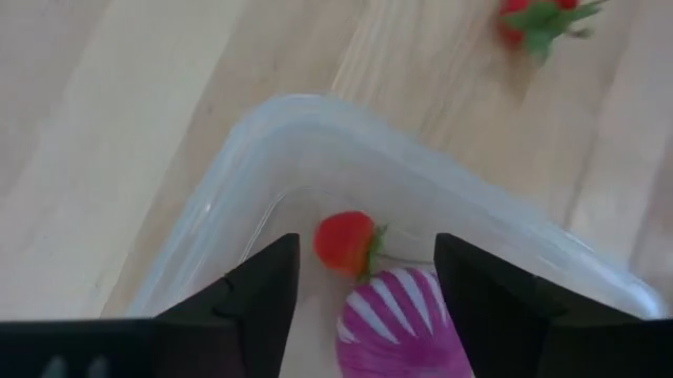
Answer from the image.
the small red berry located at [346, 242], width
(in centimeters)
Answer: ~2.9 centimeters
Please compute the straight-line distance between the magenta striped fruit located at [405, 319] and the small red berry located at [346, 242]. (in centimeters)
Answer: ~4.0 centimeters
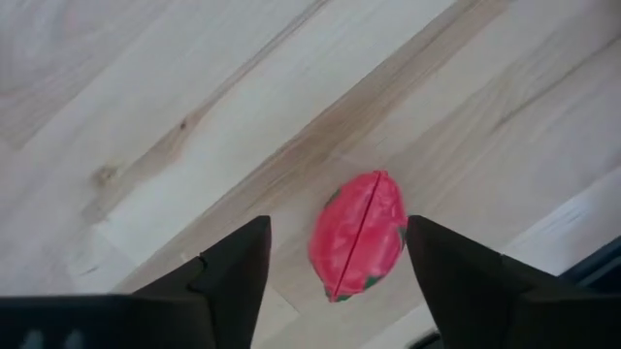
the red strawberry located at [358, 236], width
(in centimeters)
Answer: ~5.5 centimeters
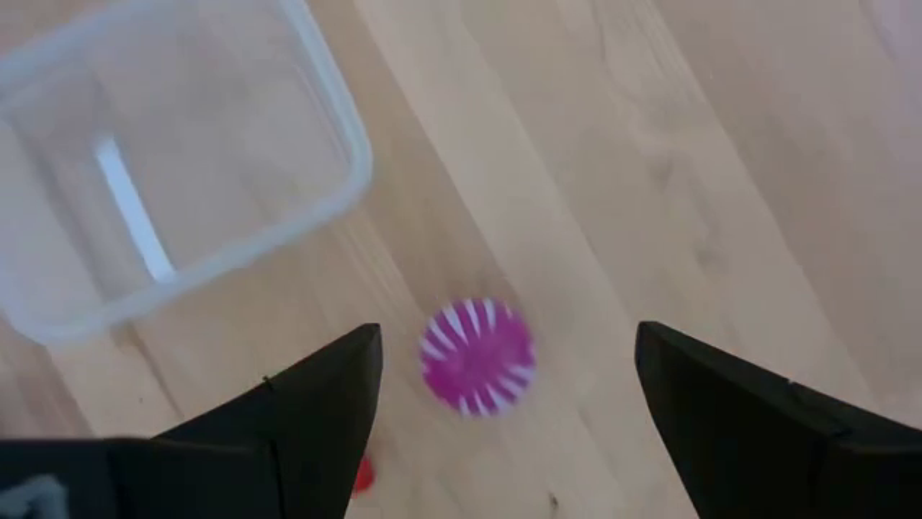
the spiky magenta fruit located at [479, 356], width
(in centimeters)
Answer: ~5.2 centimeters
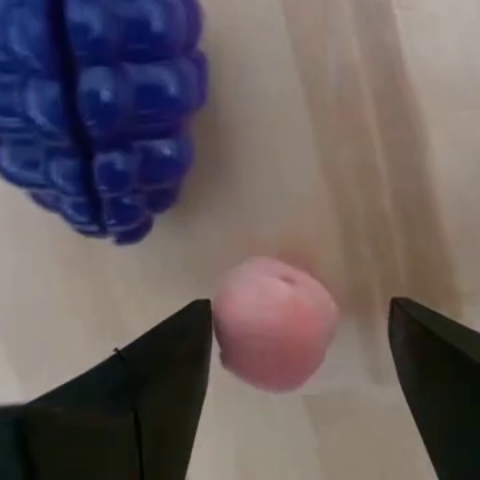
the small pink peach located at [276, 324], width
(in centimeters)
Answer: ~3.0 centimeters
